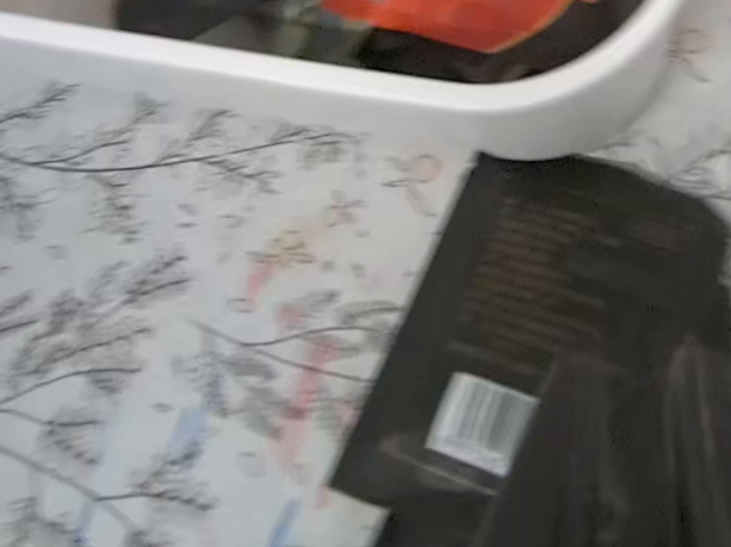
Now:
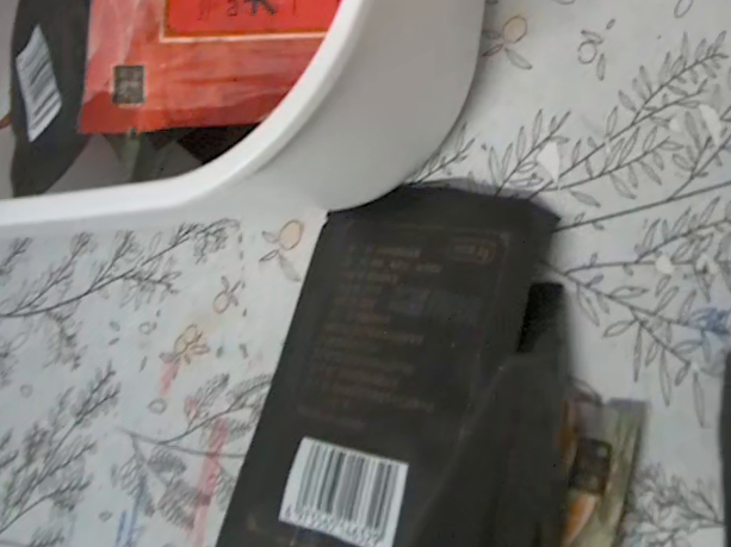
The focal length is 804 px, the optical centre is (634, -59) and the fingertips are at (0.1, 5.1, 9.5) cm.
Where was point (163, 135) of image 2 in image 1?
[371, 33]
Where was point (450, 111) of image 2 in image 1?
[637, 99]
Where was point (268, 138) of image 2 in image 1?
[568, 84]
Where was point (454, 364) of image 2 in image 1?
[646, 337]
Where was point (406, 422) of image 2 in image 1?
[598, 380]
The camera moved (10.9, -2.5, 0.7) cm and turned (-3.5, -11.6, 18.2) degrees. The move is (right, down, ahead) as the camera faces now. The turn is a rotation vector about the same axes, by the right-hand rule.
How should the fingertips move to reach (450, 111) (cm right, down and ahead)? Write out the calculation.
Same point in image 1: (637, 99)
Lens distortion: small
With the camera's turn undone = (637, 99) rotated by (3.5, 11.6, -18.2) degrees = (841, 18)
Disparity in x = 841 - 450 = 391 px
Pixels from centre = 841 - 634 = 207 px
Depth = (focal length × move right - pixels from centre × move ahead) / disparity = (804 × 10.9 - 207 × 0.7) / 391 = (8763.6 - 144.9) / 391 = 8618.7 / 391 = 22.0 cm
Right of the camera ≈ -5.1 cm
Down from the camera ≈ 4.3 cm
From the fingertips = (right, down, depth) - fingertips = (-5.1, 4.3, 22.0) - (0.1, 5.1, 9.5) = (-5.2, -0.8, 12.5) cm
Would closing now pinch that exact spot? no
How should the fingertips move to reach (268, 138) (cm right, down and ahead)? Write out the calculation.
Same point in image 1: (568, 84)
Lens distortion: small
With the camera's turn undone = (568, 84) rotated by (3.5, 11.6, -18.2) degrees = (769, 23)
Disparity in x = 769 - 268 = 501 px
Pixels from centre = 769 - 634 = 135 px
Depth = (focal length × move right - pixels from centre × move ahead) / disparity = (804 × 10.9 - 135 × 0.7) / 501 = (8763.6 - 94.5) / 501 = 8669.1 / 501 = 17.3 cm
Right of the camera ≈ -7.9 cm
Down from the camera ≈ 4.0 cm
From the fingertips = (right, down, depth) - fingertips = (-7.9, 4.0, 17.3) - (0.1, 5.1, 9.5) = (-8.0, -1.1, 7.8) cm
Would closing now pinch that exact spot? no
